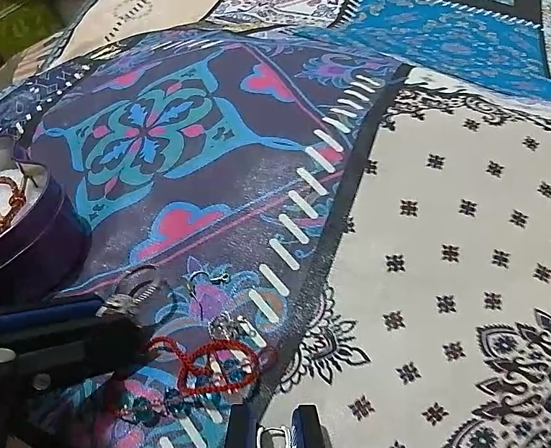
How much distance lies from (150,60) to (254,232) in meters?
0.162

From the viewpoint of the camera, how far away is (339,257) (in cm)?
15.4

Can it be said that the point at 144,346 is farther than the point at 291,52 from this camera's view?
No

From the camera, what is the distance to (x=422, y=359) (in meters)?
0.129

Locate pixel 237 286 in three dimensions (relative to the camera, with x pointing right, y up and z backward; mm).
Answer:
(-13, -22, -155)

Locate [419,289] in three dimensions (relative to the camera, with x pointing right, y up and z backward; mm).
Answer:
(49, -21, -143)

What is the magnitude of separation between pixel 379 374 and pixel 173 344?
0.225 ft

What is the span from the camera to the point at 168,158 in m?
0.191

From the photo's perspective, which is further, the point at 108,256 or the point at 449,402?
the point at 108,256

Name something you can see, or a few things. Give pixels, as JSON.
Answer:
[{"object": "red cord bracelet", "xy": [216, 371]}, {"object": "small silver ring", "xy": [275, 441]}]

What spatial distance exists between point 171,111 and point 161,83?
0.034 metres

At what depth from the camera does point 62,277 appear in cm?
16.4

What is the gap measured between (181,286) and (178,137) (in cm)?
7.4

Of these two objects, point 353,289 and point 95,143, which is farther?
point 95,143

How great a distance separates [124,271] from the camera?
0.165 meters

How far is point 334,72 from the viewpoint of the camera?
0.220 metres

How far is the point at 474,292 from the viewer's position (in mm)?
138

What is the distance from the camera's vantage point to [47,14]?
148.1 cm
